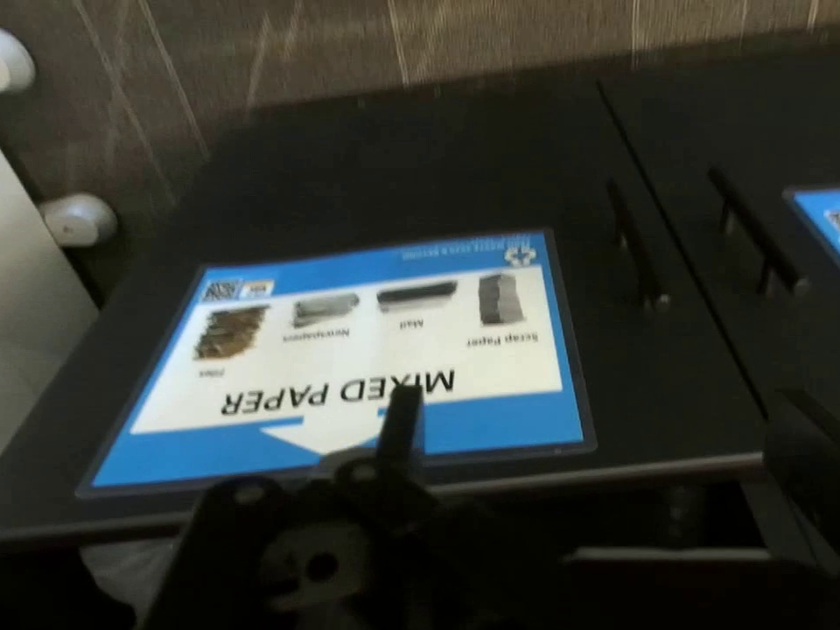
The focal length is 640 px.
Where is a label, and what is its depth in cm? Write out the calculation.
Position in the image: (308, 333)
Endpoints: (151, 374), (565, 338)
Size in pixels = sqrt((565 - 151)^2 + (374 - 338)^2) = 416 px
True size: about 27.8 cm
Distance = focal length * true size / size in pixels = 640 * 27.8 / 416 = 42.8 cm
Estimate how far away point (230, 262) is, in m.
0.536
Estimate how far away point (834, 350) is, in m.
0.373
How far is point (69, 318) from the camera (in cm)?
99.8
